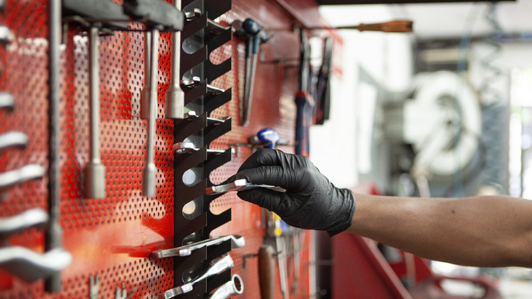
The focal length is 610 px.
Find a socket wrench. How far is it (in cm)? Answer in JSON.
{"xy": [152, 119], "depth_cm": 71.2}
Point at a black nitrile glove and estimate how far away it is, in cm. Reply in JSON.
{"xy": [299, 192], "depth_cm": 87.3}
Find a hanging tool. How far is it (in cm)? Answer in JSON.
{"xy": [93, 137], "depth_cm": 67.3}
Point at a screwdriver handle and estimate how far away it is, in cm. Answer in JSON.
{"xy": [383, 26], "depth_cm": 104.3}
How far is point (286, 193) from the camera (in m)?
0.88
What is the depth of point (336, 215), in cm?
92.1
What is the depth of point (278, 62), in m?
1.10
